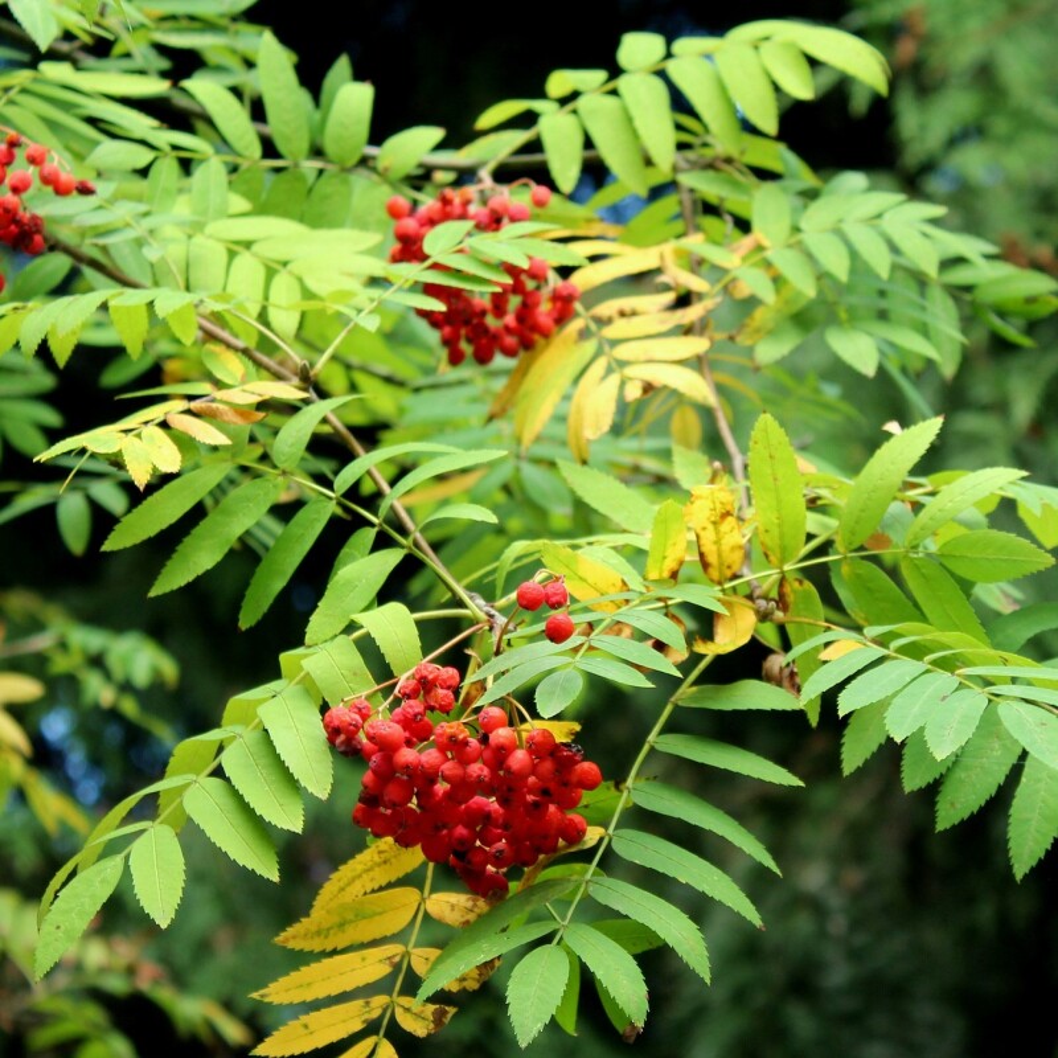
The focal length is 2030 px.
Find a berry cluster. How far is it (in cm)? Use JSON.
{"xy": [463, 780], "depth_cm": 62.0}
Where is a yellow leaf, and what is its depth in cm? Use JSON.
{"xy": [333, 975], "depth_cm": 65.0}
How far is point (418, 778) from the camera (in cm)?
61.9
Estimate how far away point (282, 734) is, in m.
0.634
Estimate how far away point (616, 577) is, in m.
0.675
